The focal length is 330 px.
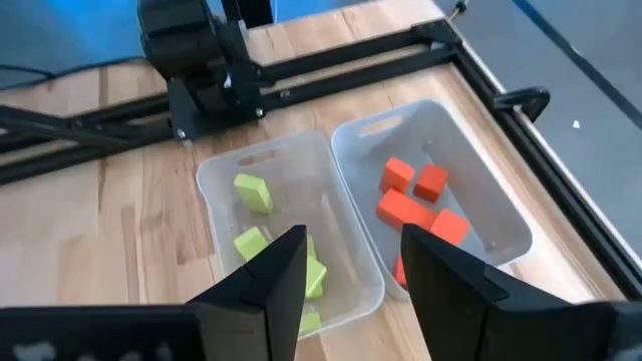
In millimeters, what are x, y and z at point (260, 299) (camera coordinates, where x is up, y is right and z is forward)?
(-22, -13, 60)

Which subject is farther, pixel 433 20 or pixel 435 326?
pixel 433 20

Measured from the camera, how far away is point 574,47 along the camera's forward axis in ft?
5.889

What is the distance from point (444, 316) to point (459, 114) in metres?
0.445

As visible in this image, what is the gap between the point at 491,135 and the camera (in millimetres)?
450

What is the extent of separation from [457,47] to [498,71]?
1.440m

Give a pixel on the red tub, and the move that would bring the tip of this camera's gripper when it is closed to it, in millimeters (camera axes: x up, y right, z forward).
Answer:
(482, 191), offset (8, 155, 241)

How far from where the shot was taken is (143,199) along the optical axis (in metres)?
0.416

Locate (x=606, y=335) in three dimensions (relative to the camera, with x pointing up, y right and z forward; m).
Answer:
(-0.017, 0.031, 0.037)

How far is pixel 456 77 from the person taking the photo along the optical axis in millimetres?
501

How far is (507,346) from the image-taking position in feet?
0.176

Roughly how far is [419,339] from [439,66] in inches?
15.64

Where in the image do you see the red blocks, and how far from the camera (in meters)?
(411, 202), 0.367 meters

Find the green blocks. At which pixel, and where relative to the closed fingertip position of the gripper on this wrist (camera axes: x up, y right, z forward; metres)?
[253,191], offset (0.008, -0.091, 0.241)

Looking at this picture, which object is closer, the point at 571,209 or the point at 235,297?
the point at 235,297

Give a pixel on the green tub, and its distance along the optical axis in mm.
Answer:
(216, 197), 362 mm

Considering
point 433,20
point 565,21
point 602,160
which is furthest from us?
point 565,21

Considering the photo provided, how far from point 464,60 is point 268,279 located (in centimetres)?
52.4

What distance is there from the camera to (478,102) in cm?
47.8

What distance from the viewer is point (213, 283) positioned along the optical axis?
0.363 meters

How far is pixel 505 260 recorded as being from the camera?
0.318 m
